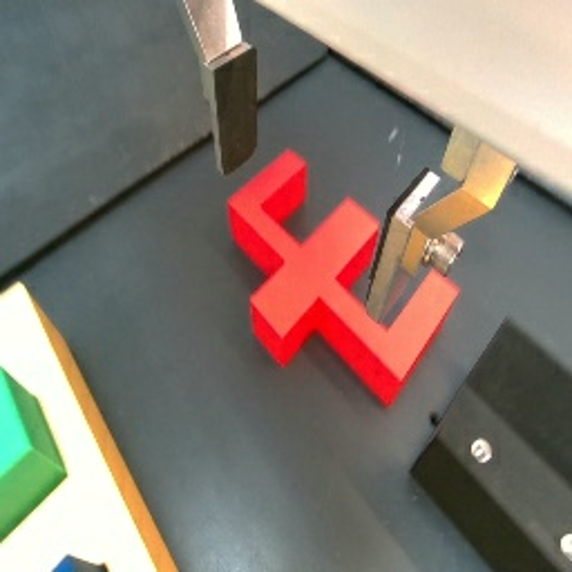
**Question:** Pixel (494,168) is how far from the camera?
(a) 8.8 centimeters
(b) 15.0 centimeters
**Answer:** a

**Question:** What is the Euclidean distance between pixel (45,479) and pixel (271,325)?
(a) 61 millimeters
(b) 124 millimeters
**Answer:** b

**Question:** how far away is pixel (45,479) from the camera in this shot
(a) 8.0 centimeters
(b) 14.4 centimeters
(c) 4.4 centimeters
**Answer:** b

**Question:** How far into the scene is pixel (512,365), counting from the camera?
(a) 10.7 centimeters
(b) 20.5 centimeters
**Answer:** b

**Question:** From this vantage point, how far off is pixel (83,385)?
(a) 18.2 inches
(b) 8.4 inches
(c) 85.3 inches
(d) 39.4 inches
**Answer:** b

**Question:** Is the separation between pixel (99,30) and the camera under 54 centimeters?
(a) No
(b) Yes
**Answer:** b

